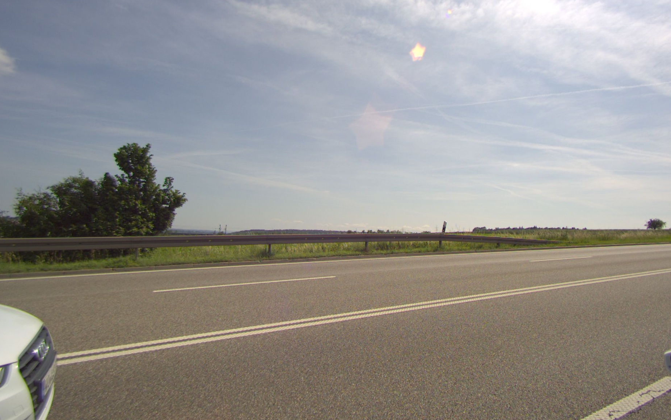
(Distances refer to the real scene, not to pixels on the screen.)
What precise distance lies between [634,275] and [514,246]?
8.89 m

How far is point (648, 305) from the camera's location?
19.7 feet

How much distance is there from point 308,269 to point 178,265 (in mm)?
3777

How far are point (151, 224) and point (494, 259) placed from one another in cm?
1197

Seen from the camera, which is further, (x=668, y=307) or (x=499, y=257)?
(x=499, y=257)

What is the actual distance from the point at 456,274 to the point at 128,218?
35.2 ft

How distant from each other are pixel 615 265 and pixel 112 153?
1677cm

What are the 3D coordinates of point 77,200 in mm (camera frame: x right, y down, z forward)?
(-8307, -278, 11515)

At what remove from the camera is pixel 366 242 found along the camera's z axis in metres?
17.1

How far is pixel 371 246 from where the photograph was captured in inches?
646

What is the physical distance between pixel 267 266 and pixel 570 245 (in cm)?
1723

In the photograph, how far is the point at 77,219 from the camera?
11762 mm

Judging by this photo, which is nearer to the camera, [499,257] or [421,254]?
[499,257]

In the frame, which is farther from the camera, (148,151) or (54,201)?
(148,151)

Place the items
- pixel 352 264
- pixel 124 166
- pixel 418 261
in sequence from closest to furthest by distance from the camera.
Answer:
pixel 352 264 < pixel 418 261 < pixel 124 166

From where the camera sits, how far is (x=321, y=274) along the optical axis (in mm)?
8716

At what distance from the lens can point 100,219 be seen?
1157cm

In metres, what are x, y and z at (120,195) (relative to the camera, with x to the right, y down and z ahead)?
(-7.27, -0.46, 12.08)

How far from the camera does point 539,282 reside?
792 centimetres

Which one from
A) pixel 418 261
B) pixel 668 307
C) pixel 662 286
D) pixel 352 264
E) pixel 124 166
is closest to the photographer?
pixel 668 307

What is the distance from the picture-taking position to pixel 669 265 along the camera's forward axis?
36.5 feet

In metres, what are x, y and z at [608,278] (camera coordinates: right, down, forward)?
(6.52, 1.56, 8.49)

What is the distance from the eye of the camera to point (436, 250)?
15199 millimetres
